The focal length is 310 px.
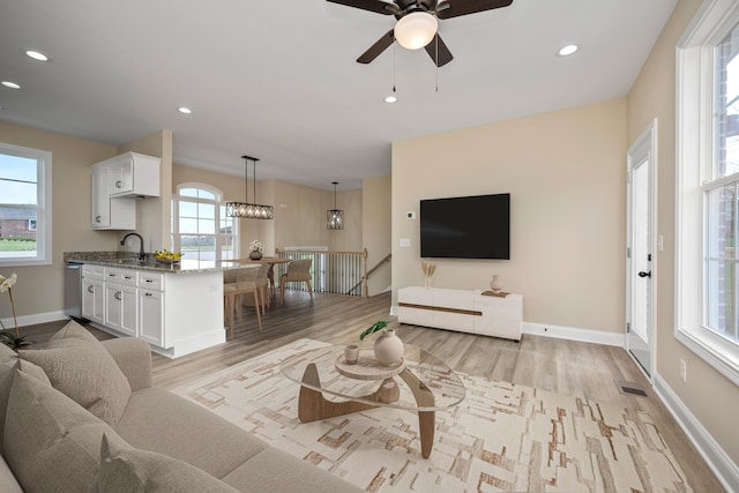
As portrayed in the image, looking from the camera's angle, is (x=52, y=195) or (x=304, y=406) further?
(x=52, y=195)

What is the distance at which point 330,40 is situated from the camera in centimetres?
250

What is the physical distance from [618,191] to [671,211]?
1456mm

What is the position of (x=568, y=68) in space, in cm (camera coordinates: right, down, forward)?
(187, -167, 288)

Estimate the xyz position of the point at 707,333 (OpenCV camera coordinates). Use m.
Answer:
(2.11, 0.54, 1.93)

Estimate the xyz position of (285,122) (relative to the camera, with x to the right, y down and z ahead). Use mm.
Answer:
(-1143, -1687, 4207)

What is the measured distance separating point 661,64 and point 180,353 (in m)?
5.07

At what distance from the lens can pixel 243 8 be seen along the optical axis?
216cm

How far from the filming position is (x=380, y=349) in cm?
187

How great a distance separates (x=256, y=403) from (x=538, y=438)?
6.28ft

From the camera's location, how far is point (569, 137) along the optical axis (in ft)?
12.2

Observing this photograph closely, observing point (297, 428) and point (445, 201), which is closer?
point (297, 428)

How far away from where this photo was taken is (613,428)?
199 centimetres

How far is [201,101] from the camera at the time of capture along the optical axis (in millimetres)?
3543

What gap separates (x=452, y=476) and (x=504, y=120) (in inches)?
159

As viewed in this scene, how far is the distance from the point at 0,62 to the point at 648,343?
643cm

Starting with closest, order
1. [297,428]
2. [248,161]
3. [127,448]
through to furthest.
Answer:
[127,448] < [297,428] < [248,161]

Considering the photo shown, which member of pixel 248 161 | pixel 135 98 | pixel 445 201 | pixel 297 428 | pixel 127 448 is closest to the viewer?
pixel 127 448

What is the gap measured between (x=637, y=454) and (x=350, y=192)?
847cm

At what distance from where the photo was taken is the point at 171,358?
124 inches

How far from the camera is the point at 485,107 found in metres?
3.71

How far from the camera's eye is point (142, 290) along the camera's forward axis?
3342mm

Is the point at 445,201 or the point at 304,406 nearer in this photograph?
the point at 304,406
